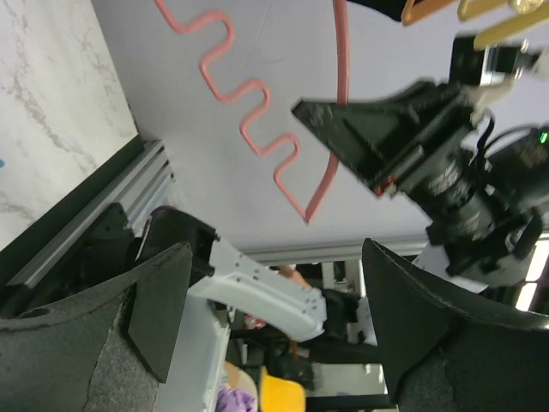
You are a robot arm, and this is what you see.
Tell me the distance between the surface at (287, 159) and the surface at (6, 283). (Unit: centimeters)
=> 46.7 centimeters
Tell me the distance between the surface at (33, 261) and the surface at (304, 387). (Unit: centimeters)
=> 379.1 centimeters
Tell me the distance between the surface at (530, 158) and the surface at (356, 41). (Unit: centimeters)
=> 36.2 centimeters
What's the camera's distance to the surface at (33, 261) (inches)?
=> 13.1 inches
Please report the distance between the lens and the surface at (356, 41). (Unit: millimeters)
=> 535 millimeters
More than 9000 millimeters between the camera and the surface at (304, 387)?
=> No
